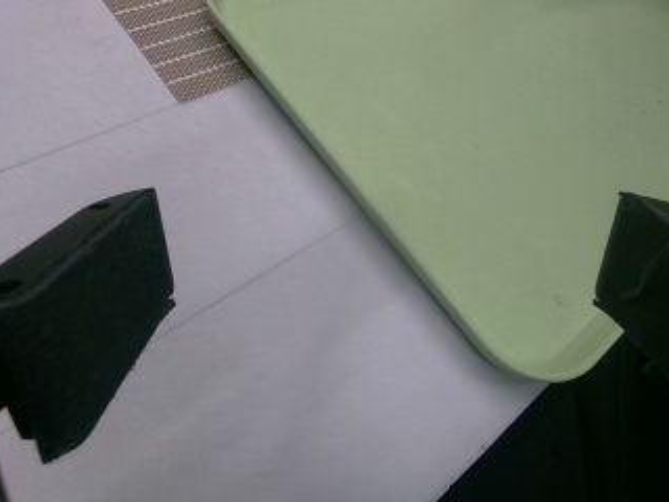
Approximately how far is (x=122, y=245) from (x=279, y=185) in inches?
5.15

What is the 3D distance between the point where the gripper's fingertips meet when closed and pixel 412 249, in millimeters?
88

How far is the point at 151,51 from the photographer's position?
223 millimetres

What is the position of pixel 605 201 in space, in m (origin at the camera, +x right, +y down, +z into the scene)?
(0.144, -0.026, 0.234)

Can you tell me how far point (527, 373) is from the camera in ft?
0.58

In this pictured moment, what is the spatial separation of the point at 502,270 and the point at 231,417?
0.13 metres

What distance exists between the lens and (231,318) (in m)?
0.17

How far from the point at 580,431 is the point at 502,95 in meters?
0.18

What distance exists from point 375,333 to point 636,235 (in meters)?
0.12

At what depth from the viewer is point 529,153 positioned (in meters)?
0.24

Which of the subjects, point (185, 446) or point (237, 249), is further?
point (237, 249)

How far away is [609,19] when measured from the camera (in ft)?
1.00

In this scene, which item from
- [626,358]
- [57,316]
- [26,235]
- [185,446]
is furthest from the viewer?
[626,358]

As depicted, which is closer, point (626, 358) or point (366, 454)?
point (366, 454)

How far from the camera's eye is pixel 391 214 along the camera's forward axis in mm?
205

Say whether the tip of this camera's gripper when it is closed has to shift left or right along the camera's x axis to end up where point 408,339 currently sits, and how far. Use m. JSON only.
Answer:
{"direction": "right", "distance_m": 0.021}

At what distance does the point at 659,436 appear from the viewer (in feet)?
0.62

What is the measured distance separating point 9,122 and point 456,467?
0.23 m

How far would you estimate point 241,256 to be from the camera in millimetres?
187

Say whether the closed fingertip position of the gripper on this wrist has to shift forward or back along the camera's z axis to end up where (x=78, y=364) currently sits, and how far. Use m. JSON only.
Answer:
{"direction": "back", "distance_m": 0.038}

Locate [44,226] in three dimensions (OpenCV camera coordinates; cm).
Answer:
(-11.0, -0.9, 17.6)

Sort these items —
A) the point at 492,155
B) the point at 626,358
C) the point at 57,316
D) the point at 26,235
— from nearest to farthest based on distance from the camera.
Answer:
the point at 57,316 → the point at 26,235 → the point at 626,358 → the point at 492,155

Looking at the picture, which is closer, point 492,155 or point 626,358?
point 626,358

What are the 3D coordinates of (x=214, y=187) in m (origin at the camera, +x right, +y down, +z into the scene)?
(-0.051, -0.027, 0.198)

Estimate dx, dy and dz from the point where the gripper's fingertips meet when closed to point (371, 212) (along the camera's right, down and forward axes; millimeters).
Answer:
(7, -12, 92)

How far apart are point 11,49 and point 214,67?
3.42 inches

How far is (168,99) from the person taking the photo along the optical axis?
0.698ft
